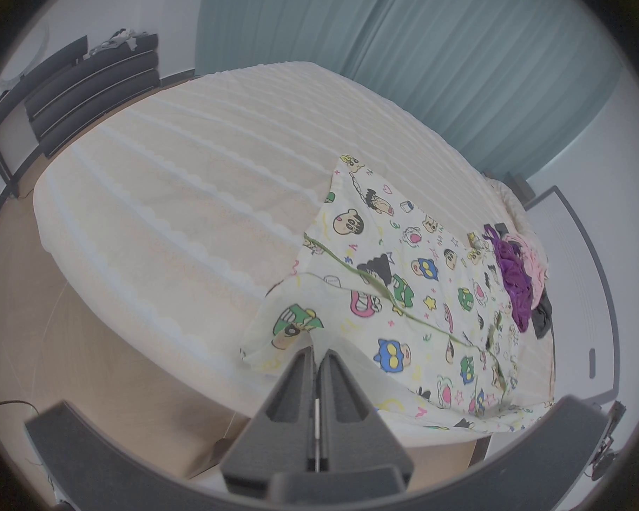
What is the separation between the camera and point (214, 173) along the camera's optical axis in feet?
0.715

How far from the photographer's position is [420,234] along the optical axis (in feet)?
0.980

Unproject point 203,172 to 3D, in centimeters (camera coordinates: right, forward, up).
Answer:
(-16.1, 21.3, 11.6)

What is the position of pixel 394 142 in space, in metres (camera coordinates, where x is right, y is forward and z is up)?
(0.234, 0.493, 0.352)

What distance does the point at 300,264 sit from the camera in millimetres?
203

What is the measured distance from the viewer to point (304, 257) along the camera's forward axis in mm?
209

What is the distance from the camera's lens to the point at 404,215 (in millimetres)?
304

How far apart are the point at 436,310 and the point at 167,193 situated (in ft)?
1.332

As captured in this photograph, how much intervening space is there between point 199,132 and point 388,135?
532 mm

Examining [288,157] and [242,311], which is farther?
[288,157]

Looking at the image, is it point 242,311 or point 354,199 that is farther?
point 354,199

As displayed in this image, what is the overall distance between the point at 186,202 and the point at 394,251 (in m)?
0.284

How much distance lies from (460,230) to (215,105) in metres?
0.656

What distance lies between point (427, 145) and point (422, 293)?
2.412 feet

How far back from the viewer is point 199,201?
0.633 feet

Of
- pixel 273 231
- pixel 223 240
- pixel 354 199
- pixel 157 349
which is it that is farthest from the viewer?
pixel 354 199

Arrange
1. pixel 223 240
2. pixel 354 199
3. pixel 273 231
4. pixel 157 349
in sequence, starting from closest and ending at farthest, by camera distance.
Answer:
1. pixel 157 349
2. pixel 223 240
3. pixel 273 231
4. pixel 354 199

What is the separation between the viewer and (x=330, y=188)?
0.914 ft

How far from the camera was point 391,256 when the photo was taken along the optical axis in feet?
0.818

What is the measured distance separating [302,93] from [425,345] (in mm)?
712

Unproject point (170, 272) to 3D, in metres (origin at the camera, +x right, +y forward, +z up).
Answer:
(-0.148, 0.149, -0.016)

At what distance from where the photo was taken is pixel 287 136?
311 millimetres

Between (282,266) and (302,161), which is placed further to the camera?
(302,161)
